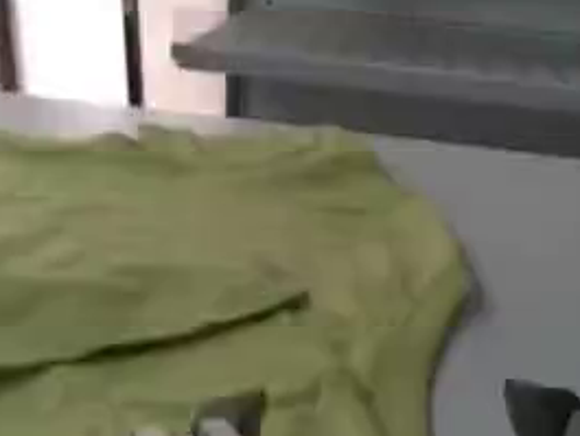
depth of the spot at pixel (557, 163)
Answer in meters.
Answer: 0.52 meters
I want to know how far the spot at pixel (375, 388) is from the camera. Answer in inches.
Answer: 11 inches
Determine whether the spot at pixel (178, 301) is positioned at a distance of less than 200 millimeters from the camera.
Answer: no
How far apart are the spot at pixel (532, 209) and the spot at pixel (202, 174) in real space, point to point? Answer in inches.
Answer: 8 inches
